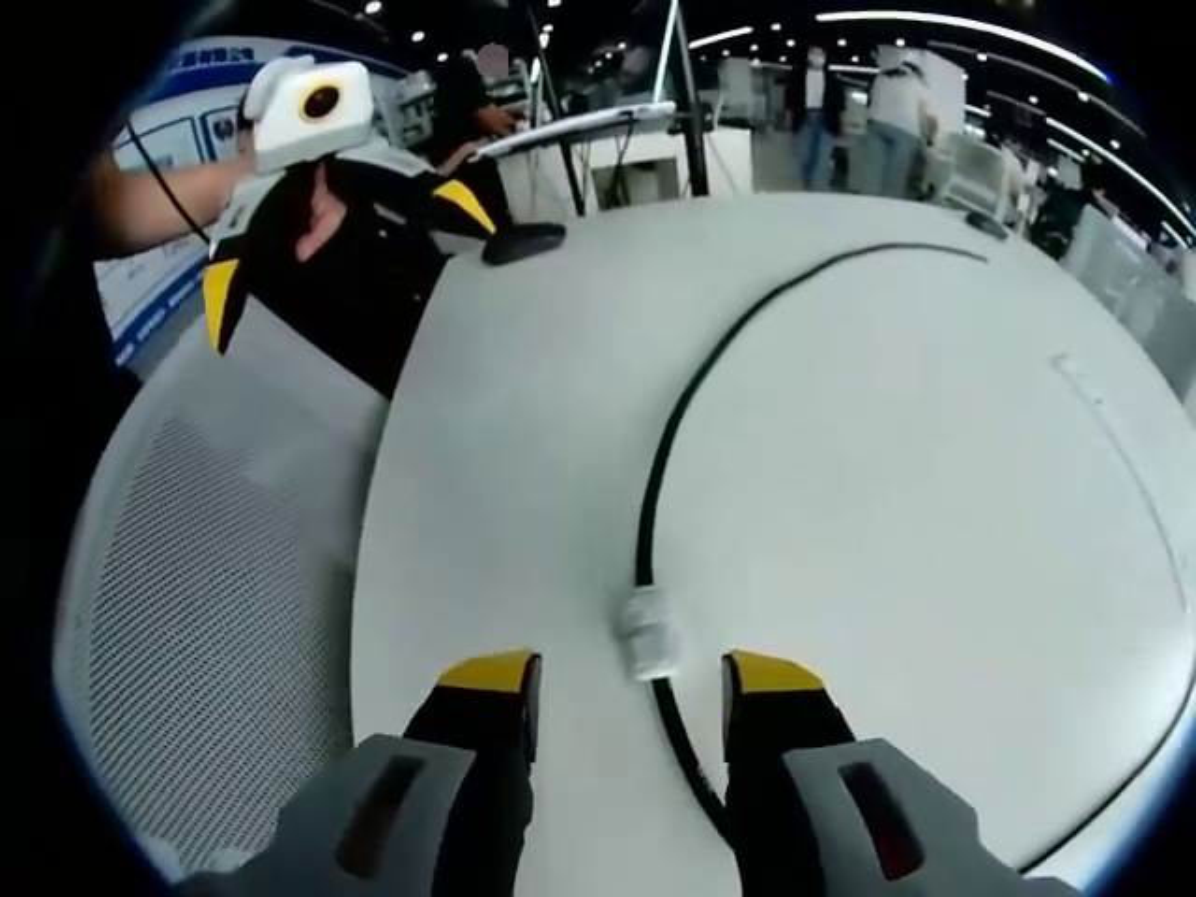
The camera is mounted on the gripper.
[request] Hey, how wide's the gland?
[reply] Something like 1.7 centimeters.
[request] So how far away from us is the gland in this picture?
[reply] It's roughly 12.0 centimeters from the lens.
